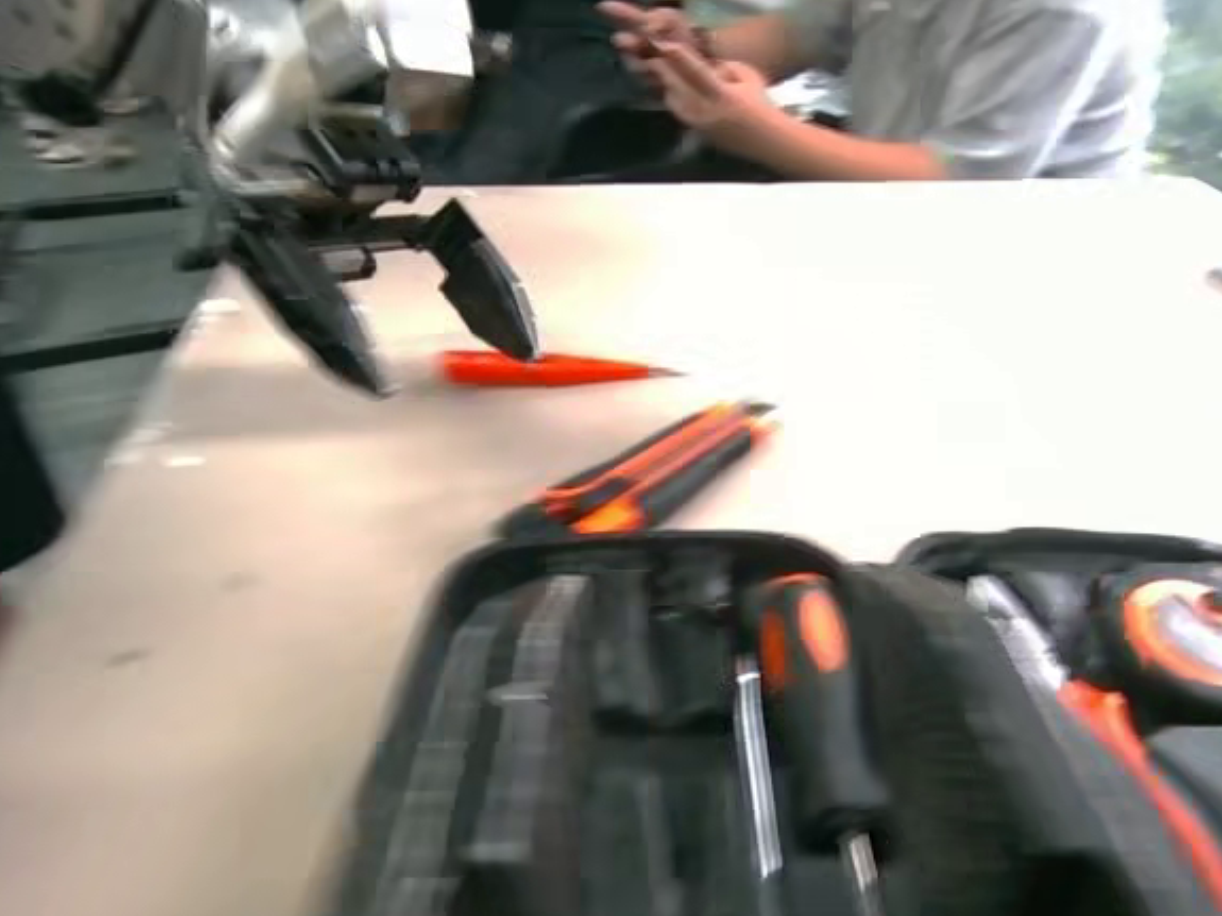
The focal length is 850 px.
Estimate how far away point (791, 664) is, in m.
0.232
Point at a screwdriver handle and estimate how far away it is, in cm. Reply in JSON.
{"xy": [840, 791], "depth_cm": 19.9}
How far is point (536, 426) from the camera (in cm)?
36.7
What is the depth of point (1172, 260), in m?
0.515
